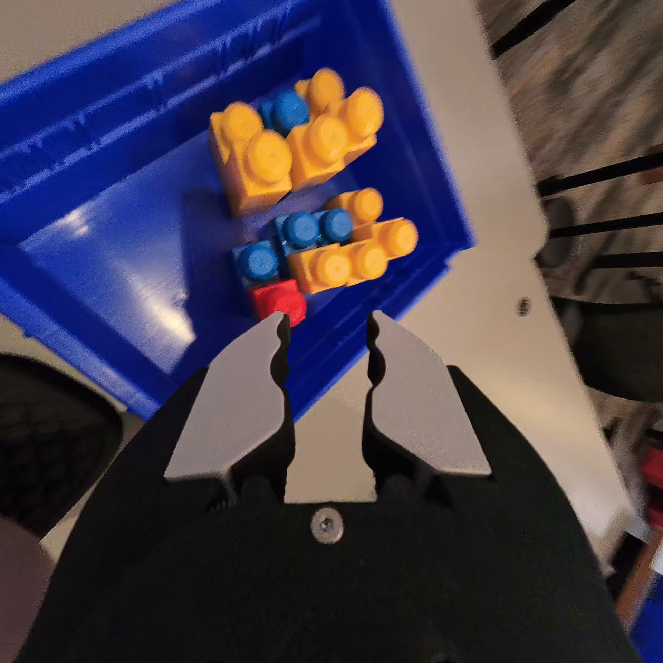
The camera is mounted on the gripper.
depth from camera for the spot at (371,230)

22.7 cm.

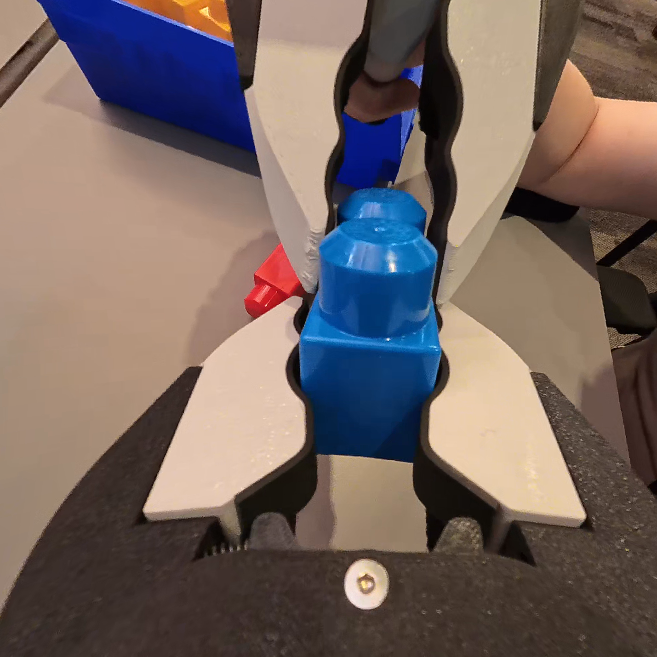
depth from camera for the spot at (369,416)

9.5 cm.

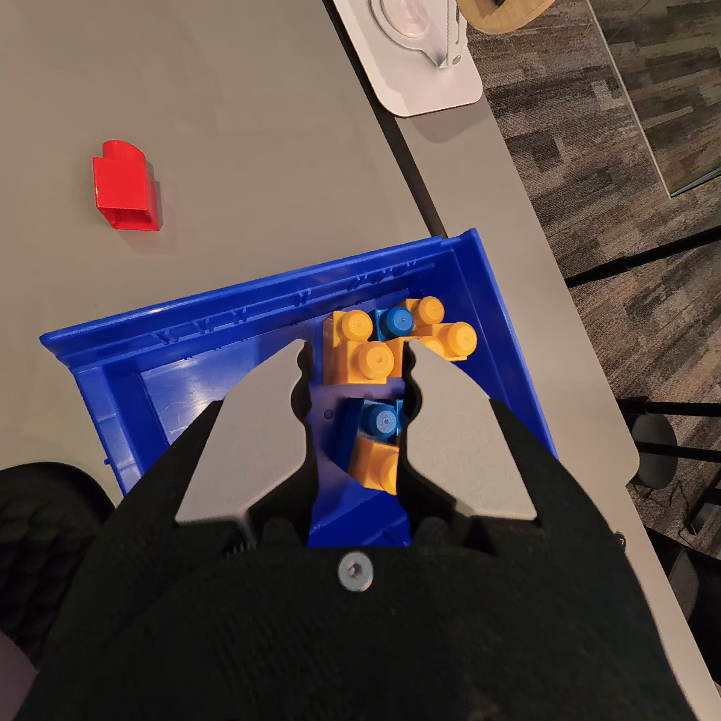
depth from camera for the spot at (476,367)

28.3 cm.

